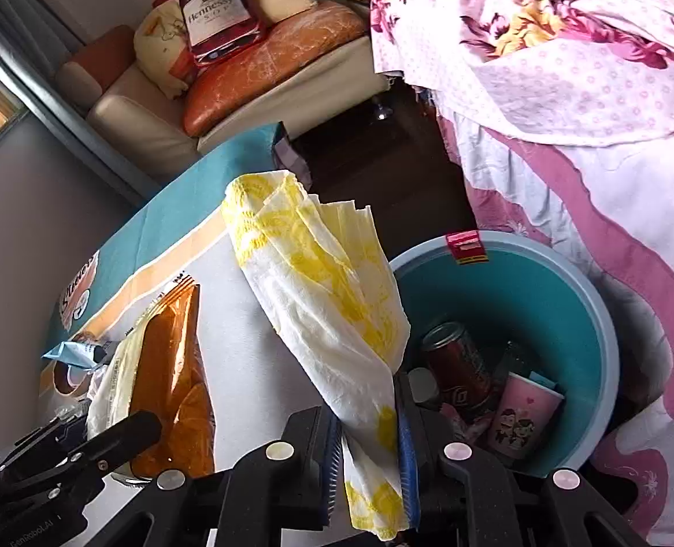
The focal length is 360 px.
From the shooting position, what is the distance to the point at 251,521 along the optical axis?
5.3 cm

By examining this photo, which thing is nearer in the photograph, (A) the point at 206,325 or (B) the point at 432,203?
(A) the point at 206,325

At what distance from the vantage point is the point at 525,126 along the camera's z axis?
0.276 meters

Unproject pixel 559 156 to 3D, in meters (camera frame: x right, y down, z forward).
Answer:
(0.200, -0.111, 0.266)

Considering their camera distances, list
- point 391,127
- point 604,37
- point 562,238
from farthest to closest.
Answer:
point 391,127 → point 562,238 → point 604,37

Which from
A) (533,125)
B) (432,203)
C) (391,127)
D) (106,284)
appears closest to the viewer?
(533,125)

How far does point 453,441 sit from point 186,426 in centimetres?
14.0

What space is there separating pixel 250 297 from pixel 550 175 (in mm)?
311

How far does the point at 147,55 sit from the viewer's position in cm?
102.8

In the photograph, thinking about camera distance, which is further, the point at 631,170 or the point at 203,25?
the point at 203,25

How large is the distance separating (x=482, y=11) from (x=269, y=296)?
1.248ft

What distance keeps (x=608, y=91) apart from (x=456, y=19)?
0.634 feet

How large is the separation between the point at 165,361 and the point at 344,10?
47.22 inches

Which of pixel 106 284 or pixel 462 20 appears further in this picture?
pixel 106 284

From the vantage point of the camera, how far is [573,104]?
0.649 feet

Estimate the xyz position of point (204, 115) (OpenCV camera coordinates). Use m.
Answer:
(-0.417, -0.492, 0.977)

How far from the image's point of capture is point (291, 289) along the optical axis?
9.7 centimetres

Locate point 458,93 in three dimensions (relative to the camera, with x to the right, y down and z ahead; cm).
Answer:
(14.0, -21.9, 37.0)

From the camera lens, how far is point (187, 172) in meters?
0.523

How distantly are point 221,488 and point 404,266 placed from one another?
0.271 m

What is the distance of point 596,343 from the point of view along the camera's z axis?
0.218m

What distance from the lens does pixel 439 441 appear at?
8.0 cm

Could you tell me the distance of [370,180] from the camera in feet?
3.685
